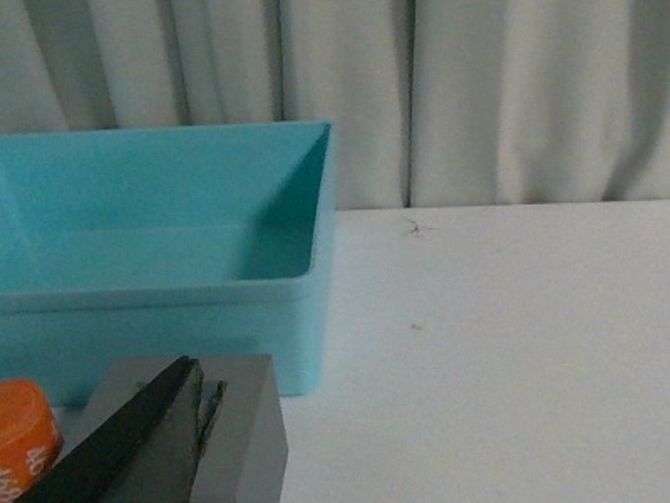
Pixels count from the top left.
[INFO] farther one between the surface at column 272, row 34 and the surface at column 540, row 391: the surface at column 272, row 34
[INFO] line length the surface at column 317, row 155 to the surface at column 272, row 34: 11.2 cm
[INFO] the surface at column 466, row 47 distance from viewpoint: 53.6 cm
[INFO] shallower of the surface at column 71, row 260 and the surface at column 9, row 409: the surface at column 9, row 409
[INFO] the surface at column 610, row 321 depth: 49.9 cm
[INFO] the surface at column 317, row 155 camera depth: 60.3 cm
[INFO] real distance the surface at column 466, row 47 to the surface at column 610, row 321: 24.7 cm
